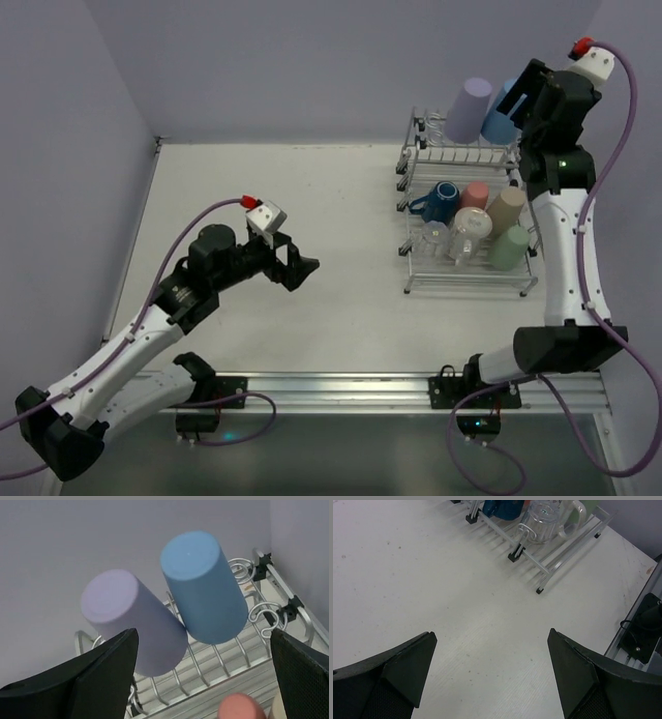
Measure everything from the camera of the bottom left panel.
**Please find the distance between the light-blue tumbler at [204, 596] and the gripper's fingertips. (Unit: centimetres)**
About 12.4cm

